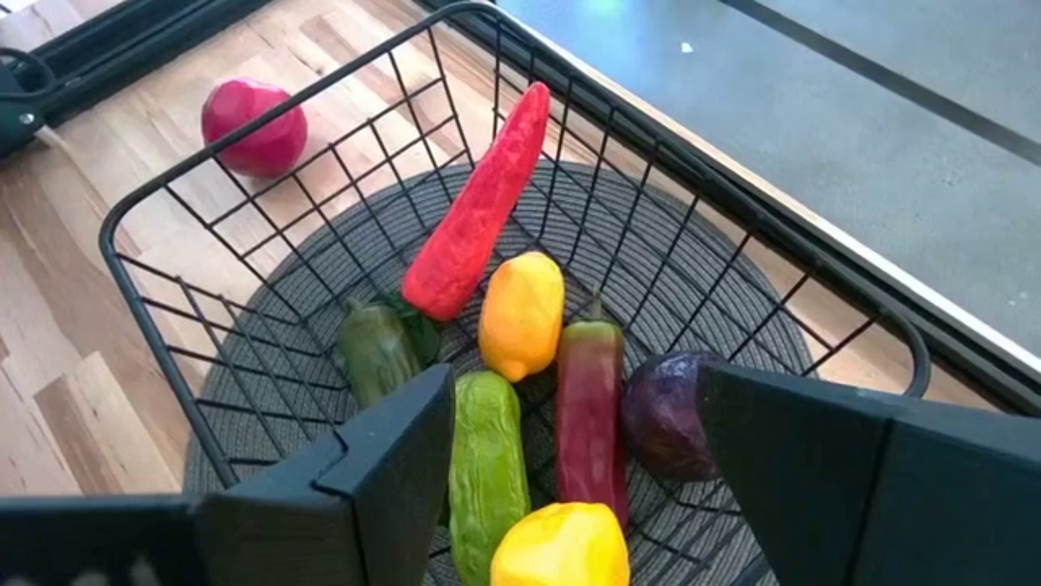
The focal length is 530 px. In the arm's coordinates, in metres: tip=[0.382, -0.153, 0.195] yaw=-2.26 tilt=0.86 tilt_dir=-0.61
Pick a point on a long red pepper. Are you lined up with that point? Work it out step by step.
Long red pepper: pixel (480, 205)
Where the gripper would land if it went straight down: (584, 497)
Error right in the picture ≈ -0.050 m
Error up in the picture ≈ 0.144 m
Picture right, in the arm's axes = (cos(yaw), sin(yaw)) = (cos(-2.26), sin(-2.26)) = (-0.636, -0.772)
Picture up, in the arm's axes = (-sin(yaw), cos(yaw)) = (0.772, -0.636)
Move = error right * picture right + error up * picture up = -0.050 * (-0.636, -0.772) + 0.144 * (0.772, -0.636) = (0.143, -0.053) m
Target = tip + move = (0.382, -0.153) + (0.143, -0.053) = (0.525, -0.206) m
Distance to move = sqrt(0.143^2 + (-0.053)^2) = 0.153 m
Lined up (within 0.02 m)? 0.153 >= 0.02, so no
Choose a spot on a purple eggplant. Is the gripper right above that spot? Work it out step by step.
Purple eggplant: pixel (661, 414)
Where the gripper would land if it went straight down: (584, 497)
Error right in the picture ≈ 0.038 m
Error up in the picture ≈ 0.033 m
Picture right, in the arm's axes = (cos(yaw), sin(yaw)) = (cos(-2.26), sin(-2.26)) = (-0.636, -0.772)
Picture up, in the arm's axes = (-sin(yaw), cos(yaw)) = (0.772, -0.636)
Move = error right * picture right + error up * picture up = 0.038 * (-0.636, -0.772) + 0.033 * (0.772, -0.636) = (0.001, -0.050) m
Target = tip + move = (0.382, -0.153) + (0.001, -0.050) = (0.383, -0.203) m
Distance to move = sqrt(0.001^2 + (-0.050)^2) = 0.050 m
Lined up (within 0.02 m)? 0.050 >= 0.02, so no
